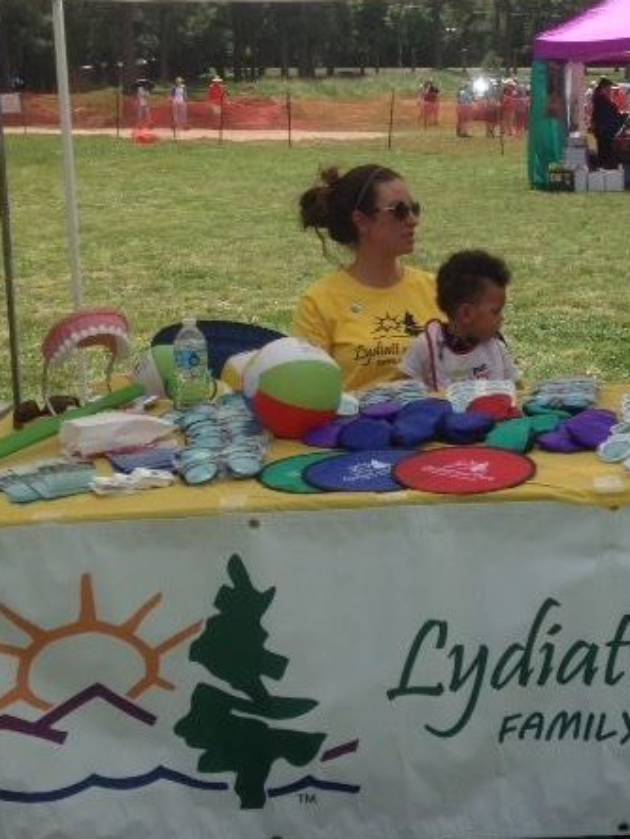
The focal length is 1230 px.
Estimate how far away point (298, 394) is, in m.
2.209
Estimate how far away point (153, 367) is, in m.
2.549
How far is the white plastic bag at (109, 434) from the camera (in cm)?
215.8
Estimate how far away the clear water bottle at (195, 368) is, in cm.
248.0
